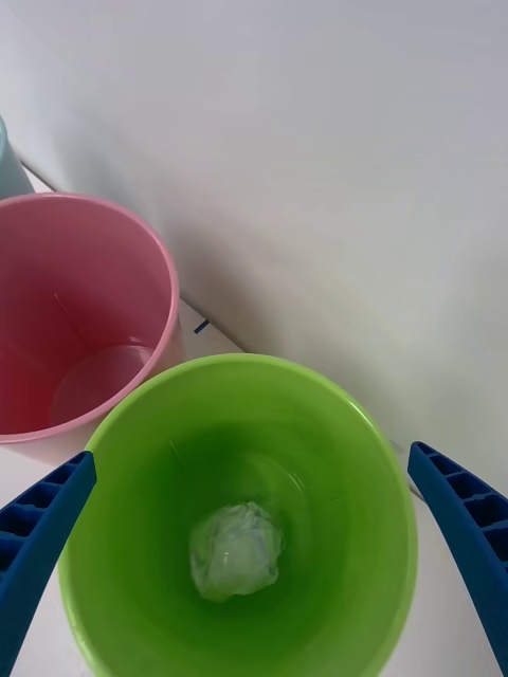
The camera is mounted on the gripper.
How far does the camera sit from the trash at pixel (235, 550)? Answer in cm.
Around 32.8 cm.
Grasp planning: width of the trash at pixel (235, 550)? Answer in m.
Around 0.077 m.
